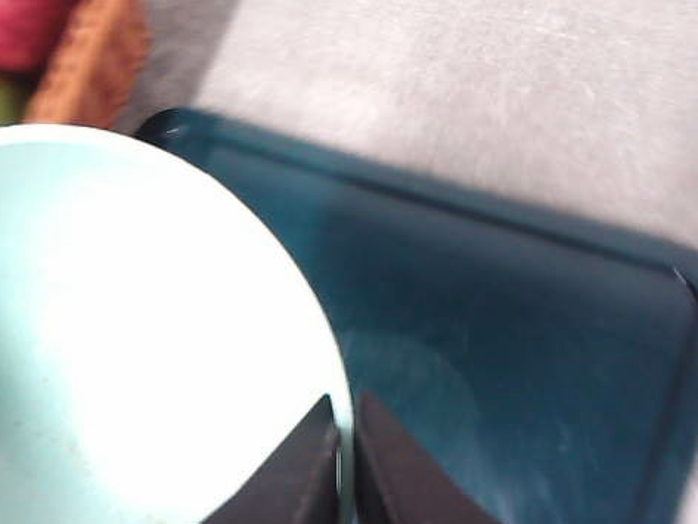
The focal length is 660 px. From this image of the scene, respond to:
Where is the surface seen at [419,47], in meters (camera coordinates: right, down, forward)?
(0.032, -0.097, 0.301)

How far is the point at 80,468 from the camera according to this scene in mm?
175

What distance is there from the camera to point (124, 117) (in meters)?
0.326

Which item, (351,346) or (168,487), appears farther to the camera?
(351,346)

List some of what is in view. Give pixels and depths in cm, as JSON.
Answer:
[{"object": "bowl", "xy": [67, 377], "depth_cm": 17.6}, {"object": "plate", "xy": [111, 362], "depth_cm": 17.5}]

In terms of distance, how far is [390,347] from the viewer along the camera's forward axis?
0.888ft

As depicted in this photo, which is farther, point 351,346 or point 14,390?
point 351,346

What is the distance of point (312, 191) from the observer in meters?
0.294

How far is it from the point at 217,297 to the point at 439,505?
3.71 inches

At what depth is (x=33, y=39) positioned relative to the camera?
282mm

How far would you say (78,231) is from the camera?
6.20 inches

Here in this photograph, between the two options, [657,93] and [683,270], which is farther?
[657,93]

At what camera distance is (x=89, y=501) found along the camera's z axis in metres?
0.173

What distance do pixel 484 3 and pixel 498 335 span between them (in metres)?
0.150

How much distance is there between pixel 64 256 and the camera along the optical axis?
0.163 metres

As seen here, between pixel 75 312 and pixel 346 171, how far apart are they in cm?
14.7

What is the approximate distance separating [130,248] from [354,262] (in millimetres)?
133

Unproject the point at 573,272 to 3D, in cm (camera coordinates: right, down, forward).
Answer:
(8.8, 0.4, 26.1)
